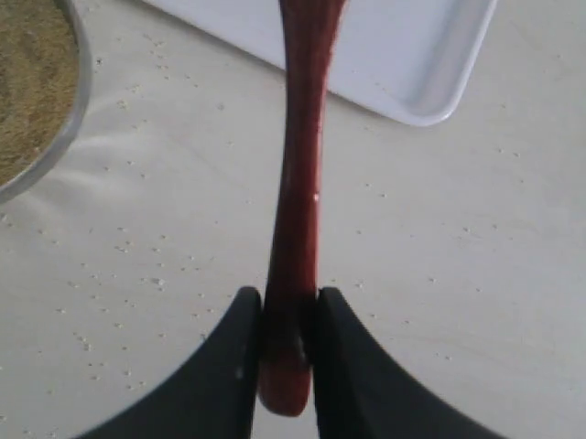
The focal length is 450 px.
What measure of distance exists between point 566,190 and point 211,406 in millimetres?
329

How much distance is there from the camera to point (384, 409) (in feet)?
0.22

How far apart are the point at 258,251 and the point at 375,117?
11.8 centimetres

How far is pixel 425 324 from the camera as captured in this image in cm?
29.2

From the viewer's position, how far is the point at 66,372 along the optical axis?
252mm

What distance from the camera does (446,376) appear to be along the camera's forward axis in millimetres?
290

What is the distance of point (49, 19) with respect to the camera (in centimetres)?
22.9

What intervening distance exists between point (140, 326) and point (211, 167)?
10.1cm

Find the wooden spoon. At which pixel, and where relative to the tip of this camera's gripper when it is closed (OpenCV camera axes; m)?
[302,183], offset (0.003, -0.036, -0.013)

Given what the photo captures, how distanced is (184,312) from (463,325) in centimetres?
17.8

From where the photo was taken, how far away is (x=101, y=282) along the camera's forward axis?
0.26 m

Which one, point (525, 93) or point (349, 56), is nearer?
point (349, 56)

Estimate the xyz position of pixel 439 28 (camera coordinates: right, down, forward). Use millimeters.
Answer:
(103, -120, 316)

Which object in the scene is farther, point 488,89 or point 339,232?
point 488,89

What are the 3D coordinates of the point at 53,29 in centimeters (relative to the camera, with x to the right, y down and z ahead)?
(-12.0, -8.6, 23.0)

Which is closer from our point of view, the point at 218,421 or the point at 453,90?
the point at 218,421

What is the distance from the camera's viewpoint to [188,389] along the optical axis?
72 millimetres

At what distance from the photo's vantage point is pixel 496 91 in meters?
0.32
